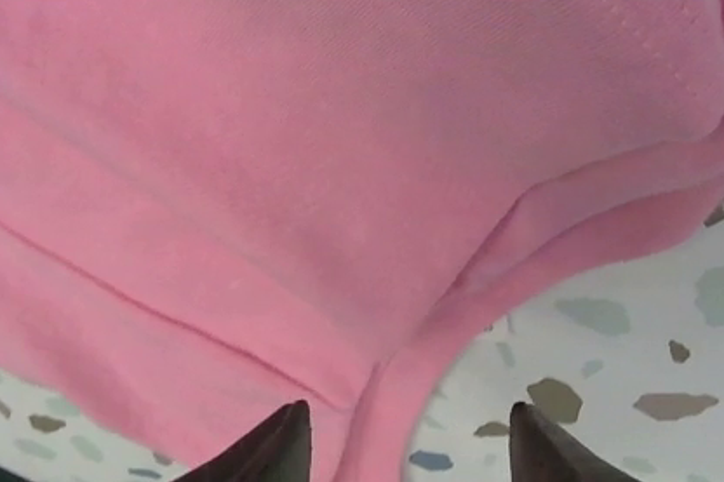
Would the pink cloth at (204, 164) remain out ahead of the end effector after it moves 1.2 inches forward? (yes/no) Yes.
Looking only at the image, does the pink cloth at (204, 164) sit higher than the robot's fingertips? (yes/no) Yes.
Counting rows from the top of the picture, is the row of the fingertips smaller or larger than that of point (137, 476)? Smaller.
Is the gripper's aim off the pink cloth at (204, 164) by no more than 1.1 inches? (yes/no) No.
